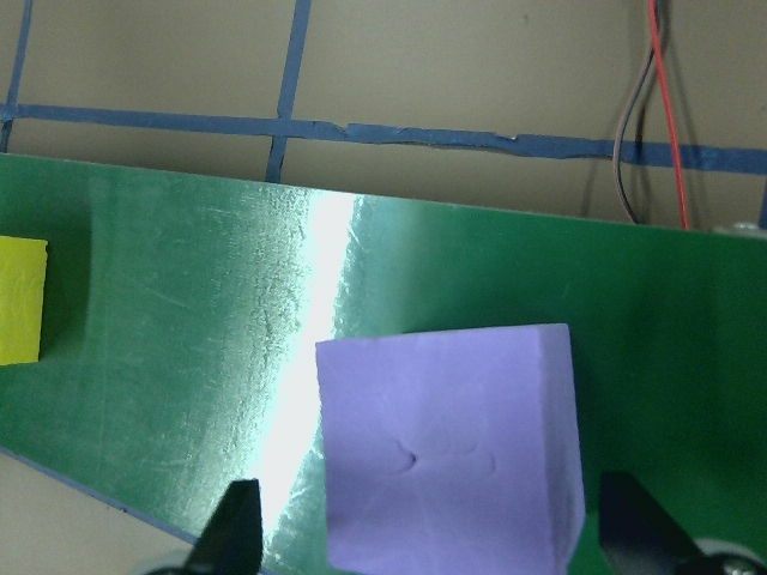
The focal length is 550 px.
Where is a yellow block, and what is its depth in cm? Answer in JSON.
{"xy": [22, 256], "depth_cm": 25.8}
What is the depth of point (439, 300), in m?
0.190
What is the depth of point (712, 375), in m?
0.157
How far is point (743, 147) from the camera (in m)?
0.220
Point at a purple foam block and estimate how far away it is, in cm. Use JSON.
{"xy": [451, 425], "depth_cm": 13.5}
